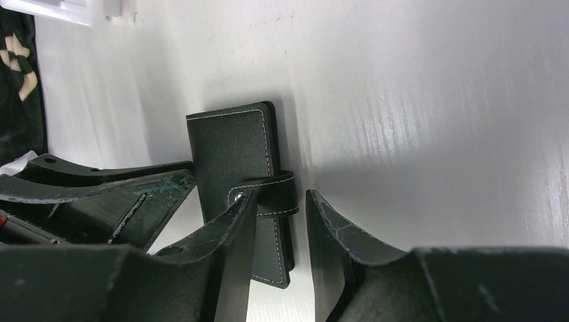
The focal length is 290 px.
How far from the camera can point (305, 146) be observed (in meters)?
0.15

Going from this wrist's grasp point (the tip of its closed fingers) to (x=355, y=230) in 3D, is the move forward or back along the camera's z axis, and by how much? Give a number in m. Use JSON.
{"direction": "back", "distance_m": 0.058}

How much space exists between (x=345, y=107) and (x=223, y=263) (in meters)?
0.09

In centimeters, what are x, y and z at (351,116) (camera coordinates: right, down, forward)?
(3.2, -2.1, 13.3)

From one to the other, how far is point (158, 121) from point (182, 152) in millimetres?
44

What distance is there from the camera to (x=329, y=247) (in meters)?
0.08

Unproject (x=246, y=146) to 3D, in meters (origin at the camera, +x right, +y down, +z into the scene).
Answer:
(-0.020, -0.009, 0.163)

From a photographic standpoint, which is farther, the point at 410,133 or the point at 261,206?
the point at 261,206

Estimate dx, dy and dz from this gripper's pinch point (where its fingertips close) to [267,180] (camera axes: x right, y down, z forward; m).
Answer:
(-0.007, -0.007, 0.004)

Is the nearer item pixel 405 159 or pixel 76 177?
pixel 405 159

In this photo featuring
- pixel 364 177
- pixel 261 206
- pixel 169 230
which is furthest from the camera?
pixel 169 230

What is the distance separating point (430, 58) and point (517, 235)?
7.0 cm

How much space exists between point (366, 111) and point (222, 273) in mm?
93

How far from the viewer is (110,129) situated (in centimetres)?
33.1

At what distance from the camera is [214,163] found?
18.4cm

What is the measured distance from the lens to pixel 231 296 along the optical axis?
0.08 meters

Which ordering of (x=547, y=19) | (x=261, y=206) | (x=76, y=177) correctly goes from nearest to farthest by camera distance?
1. (x=547, y=19)
2. (x=261, y=206)
3. (x=76, y=177)

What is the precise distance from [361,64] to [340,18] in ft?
0.08

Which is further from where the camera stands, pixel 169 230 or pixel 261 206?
pixel 169 230

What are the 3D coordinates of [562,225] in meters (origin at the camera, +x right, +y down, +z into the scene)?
(0.090, 0.020, 0.092)

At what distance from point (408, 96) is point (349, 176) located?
4.5cm

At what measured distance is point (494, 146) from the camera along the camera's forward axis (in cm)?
10.0

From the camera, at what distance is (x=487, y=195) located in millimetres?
104

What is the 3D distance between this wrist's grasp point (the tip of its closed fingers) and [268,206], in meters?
0.01

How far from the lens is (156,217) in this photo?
0.670 ft

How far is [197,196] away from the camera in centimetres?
23.4

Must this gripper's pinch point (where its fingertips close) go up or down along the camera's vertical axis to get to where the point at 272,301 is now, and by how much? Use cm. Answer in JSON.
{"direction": "down", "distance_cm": 7.8}
